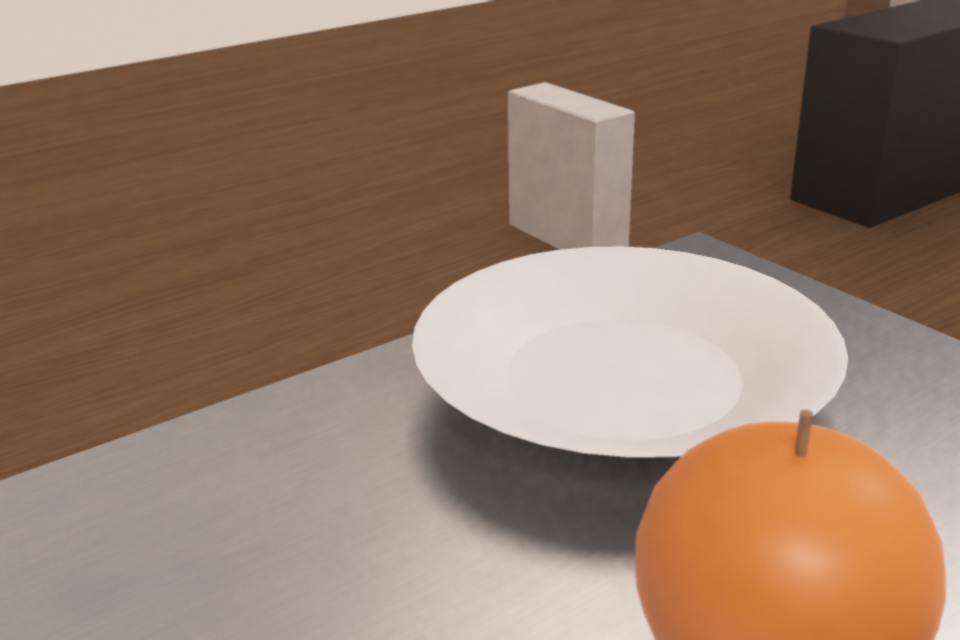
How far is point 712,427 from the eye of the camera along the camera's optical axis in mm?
324

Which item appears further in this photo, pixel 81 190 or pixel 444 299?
pixel 81 190

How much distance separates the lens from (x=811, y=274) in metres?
2.525

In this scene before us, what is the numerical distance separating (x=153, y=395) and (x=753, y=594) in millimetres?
2036

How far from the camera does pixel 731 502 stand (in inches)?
8.39

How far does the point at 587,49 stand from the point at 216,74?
153.7 centimetres

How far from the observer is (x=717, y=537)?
0.692ft

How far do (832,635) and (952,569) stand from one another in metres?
0.092

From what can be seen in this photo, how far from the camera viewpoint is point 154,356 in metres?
2.252

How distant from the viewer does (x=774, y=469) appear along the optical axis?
8.51 inches

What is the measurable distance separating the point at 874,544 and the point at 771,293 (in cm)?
18.3

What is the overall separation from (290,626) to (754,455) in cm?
12.2

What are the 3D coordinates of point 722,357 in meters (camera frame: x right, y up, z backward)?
(0.083, -0.013, -0.366)

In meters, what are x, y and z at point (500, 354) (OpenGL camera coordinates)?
(0.007, -0.012, -0.368)

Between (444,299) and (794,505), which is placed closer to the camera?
(794,505)

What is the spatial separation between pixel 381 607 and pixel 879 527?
12.4 centimetres

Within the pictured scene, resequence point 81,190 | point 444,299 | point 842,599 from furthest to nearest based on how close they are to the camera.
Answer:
point 81,190 > point 444,299 > point 842,599

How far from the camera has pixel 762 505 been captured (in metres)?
0.210

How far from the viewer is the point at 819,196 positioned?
9.360ft

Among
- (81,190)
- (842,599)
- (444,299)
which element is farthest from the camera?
(81,190)

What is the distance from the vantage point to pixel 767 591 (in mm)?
204

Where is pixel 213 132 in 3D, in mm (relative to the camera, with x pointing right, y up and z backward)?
(-904, 636, -3608)
